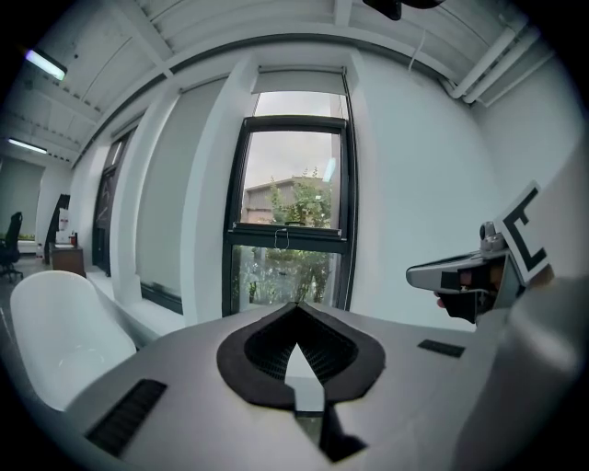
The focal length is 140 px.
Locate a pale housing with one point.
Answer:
[303,81]

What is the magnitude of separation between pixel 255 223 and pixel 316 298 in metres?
0.652

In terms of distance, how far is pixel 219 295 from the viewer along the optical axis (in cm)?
72.8

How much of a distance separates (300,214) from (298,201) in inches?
3.55

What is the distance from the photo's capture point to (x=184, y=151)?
29.59 inches

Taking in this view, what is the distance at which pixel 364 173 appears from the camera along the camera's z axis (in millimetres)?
664

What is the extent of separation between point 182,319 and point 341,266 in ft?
3.962

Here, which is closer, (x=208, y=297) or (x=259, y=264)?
(x=208, y=297)

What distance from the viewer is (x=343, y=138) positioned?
2.611 feet

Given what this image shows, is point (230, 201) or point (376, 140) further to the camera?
point (230, 201)

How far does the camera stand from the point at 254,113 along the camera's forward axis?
36.36 inches

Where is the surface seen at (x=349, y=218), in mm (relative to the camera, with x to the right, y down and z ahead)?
(306, -98, 771)

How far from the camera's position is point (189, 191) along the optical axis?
53.8 centimetres

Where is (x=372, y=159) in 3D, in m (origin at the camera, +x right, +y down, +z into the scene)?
(0.368, -0.367, 0.577)

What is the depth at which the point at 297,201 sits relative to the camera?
2.853 feet

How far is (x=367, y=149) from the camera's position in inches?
24.20

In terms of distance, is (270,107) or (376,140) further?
(270,107)

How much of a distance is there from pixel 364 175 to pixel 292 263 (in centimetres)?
68.6
